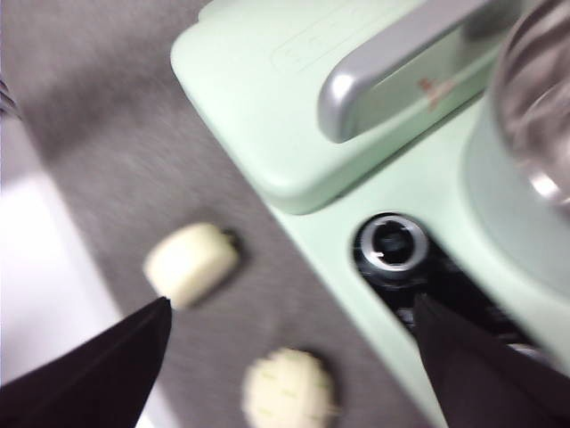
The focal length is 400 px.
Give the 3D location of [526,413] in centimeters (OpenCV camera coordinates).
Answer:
(4.2, 3.6, 7.2)

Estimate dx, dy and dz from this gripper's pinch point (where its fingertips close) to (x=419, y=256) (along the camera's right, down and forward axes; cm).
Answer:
(6.7, -0.6, 9.3)

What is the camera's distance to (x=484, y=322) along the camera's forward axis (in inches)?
8.46

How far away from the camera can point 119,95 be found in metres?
0.40

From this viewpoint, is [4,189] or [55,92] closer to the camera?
[4,189]

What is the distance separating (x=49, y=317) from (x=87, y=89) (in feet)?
0.75

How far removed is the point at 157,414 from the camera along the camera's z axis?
289 millimetres

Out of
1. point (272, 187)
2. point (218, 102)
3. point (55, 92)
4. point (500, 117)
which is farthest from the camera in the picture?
point (55, 92)

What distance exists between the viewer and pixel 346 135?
0.23 m

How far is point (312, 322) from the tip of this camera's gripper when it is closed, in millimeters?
174

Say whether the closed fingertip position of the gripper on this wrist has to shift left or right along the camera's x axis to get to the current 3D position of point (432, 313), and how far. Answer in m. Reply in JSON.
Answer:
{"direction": "right", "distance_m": 0.036}

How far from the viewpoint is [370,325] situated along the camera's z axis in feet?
0.75

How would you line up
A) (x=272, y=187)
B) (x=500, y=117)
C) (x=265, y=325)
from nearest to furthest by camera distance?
(x=500, y=117)
(x=272, y=187)
(x=265, y=325)

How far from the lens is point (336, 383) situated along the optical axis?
10.70 inches

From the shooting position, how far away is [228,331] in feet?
0.98

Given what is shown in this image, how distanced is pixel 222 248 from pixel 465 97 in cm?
19.4

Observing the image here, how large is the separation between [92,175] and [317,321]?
0.25 metres

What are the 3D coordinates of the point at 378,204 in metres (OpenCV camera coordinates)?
(0.055, -0.005, 0.252)

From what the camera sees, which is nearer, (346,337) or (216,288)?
(346,337)

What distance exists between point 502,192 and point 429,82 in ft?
0.28

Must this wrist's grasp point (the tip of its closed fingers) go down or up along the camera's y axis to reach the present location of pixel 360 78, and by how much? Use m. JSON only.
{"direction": "up", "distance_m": 0.099}

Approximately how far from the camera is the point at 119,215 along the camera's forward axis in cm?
35.3

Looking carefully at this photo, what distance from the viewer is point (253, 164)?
0.25m

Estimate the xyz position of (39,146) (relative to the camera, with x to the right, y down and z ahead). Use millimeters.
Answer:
(-248, -65, 397)

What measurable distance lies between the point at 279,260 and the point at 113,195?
0.547 ft

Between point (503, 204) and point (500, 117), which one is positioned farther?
point (503, 204)

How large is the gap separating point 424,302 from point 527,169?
85 millimetres
